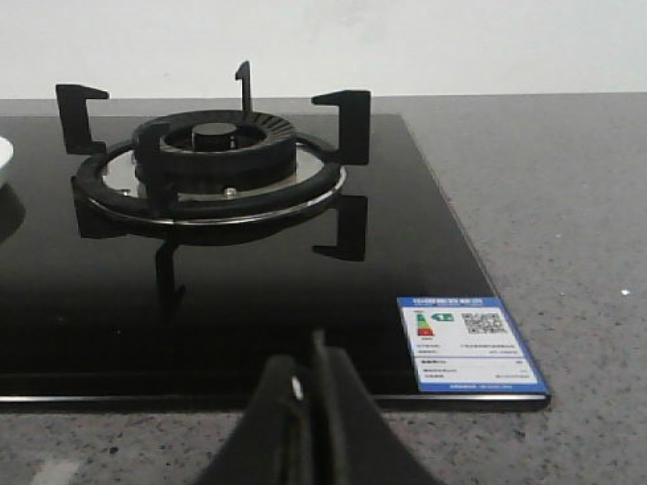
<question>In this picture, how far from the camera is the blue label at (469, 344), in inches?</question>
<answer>Approximately 11 in.</answer>
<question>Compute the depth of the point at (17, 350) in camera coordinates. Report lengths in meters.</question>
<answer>0.26 m.</answer>
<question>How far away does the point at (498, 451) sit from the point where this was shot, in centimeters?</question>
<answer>Roughly 23 cm.</answer>
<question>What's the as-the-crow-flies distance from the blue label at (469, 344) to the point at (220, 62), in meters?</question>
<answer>Looks like 0.50 m.</answer>
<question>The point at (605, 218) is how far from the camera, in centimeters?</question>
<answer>The camera is 41 cm from the point at (605, 218).</answer>
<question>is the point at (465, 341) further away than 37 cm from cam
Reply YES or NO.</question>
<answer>NO</answer>
